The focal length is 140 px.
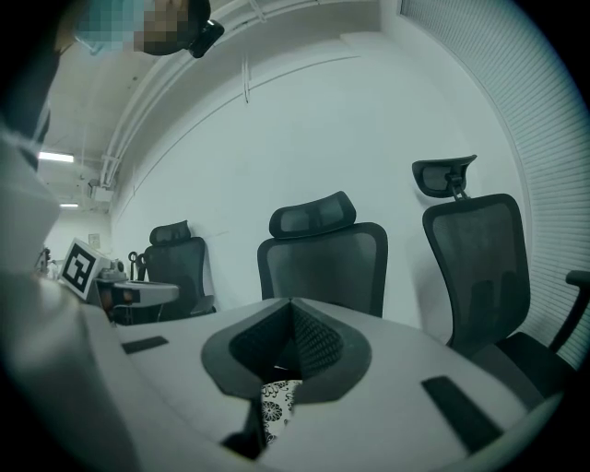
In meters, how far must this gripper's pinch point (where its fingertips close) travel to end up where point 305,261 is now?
0.414

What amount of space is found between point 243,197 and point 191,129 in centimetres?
103.2

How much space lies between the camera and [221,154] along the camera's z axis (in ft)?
2.747

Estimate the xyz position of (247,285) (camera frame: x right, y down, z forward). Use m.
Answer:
(-0.288, 0.327, 0.818)

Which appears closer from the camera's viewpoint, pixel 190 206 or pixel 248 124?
pixel 248 124

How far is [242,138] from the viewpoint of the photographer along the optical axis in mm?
783

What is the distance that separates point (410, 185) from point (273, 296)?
2.584 feet

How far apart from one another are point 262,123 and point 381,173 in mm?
754

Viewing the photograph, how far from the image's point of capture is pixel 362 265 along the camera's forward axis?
1.372 ft

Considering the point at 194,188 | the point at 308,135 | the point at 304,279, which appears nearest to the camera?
the point at 304,279

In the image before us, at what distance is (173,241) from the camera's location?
849mm

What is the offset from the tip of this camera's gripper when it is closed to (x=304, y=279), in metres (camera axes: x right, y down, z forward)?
(0.047, 0.116, 0.382)

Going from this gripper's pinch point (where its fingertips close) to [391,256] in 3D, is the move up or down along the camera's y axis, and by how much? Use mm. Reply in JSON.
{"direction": "down", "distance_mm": 60}

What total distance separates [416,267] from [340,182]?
0.558 metres

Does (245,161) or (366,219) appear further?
(245,161)

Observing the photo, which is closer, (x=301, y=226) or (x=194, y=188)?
(x=301, y=226)

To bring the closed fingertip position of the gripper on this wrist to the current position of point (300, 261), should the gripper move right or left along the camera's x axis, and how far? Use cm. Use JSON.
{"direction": "right", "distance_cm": 3.5}

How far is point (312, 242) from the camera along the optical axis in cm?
52.8

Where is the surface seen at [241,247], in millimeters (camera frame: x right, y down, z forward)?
(-313, 89, 815)

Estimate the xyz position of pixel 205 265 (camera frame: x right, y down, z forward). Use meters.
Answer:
(-0.661, 0.247, 0.927)

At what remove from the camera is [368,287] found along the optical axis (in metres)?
0.388

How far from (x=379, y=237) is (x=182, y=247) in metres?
1.171

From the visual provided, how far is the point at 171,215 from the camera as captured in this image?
1.043 m

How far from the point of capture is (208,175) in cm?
87.9

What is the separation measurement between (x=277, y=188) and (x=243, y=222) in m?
0.286

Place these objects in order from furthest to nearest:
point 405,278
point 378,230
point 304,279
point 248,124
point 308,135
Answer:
point 248,124
point 308,135
point 405,278
point 304,279
point 378,230

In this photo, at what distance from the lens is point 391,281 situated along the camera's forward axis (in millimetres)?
580
